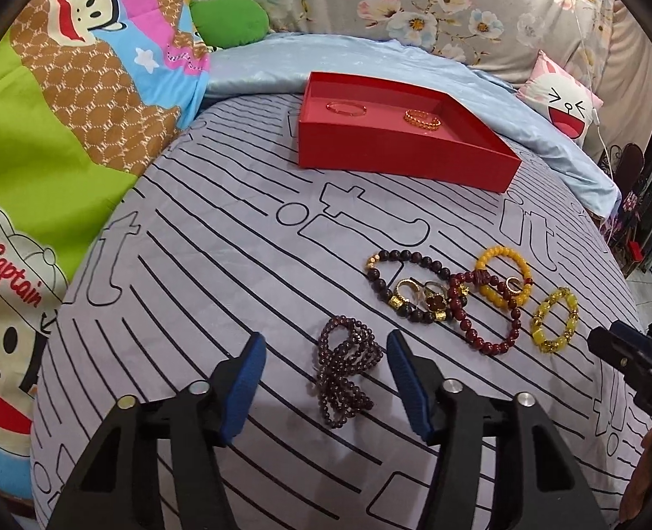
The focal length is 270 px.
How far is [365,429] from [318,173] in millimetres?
210

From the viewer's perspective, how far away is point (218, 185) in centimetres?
21.6

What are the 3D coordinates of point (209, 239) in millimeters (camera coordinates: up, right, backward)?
(19, -85, -179)

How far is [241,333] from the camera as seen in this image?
0.462ft

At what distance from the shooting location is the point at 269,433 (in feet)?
0.359

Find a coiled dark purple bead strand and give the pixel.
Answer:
[345, 376]

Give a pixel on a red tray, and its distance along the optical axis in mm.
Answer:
[410,152], 221 mm

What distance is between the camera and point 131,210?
191 mm

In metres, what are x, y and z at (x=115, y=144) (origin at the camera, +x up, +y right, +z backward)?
(0.157, -0.272, -0.235)

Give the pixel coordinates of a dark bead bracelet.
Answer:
(392, 283)

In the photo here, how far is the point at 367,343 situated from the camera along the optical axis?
14.1 centimetres

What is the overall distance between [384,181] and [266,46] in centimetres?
78.9

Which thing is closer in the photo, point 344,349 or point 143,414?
point 143,414

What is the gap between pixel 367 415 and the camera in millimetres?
119

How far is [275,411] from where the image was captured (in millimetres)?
117

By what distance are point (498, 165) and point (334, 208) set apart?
7.33 inches

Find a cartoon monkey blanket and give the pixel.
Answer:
(66, 115)

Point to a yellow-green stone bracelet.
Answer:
(554, 320)

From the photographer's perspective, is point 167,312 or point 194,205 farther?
point 194,205

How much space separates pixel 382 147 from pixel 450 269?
0.403ft

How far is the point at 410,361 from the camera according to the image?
0.295ft

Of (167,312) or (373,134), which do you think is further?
(373,134)

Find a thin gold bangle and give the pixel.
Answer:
(346, 109)
